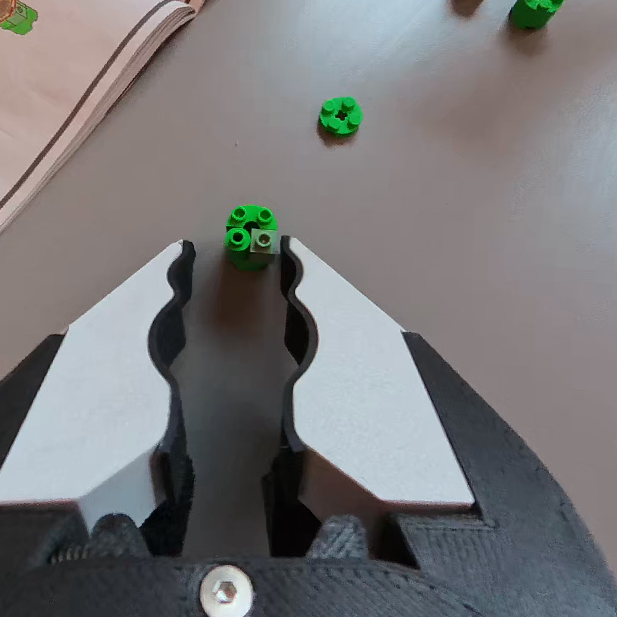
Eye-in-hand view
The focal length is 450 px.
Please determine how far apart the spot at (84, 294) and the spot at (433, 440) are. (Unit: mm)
Somewhere around 118 millimetres.
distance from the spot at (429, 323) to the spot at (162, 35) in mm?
Estimated: 148 millimetres.
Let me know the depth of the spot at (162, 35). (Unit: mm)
The depth is 162 millimetres.
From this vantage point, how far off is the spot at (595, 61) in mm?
Close to 196 millimetres.
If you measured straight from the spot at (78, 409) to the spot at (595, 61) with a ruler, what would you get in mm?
About 229 millimetres, straight-line.
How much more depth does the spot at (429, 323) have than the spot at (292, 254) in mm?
About 36 millimetres.
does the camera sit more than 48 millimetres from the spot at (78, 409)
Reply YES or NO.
YES
